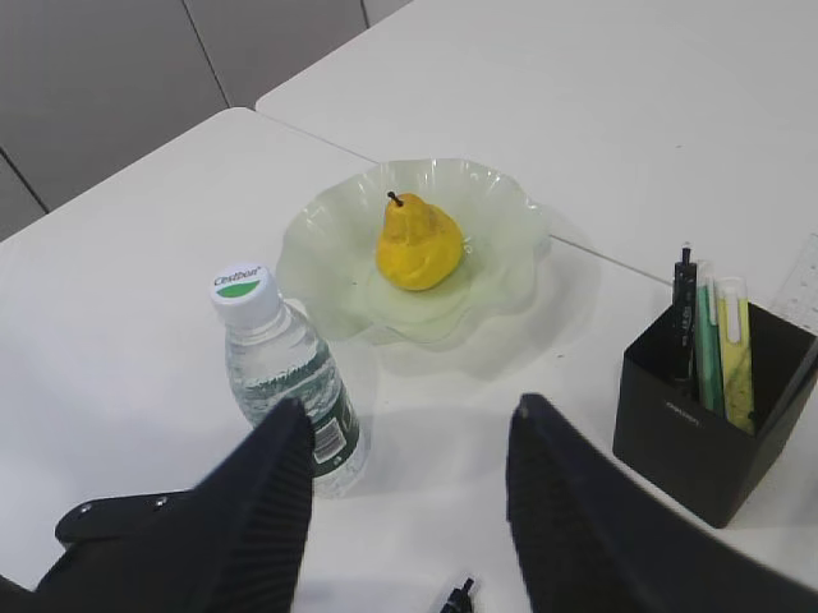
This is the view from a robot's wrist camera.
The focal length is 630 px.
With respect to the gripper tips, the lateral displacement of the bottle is 61 millimeters left.
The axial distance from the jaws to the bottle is 189 millimeters.
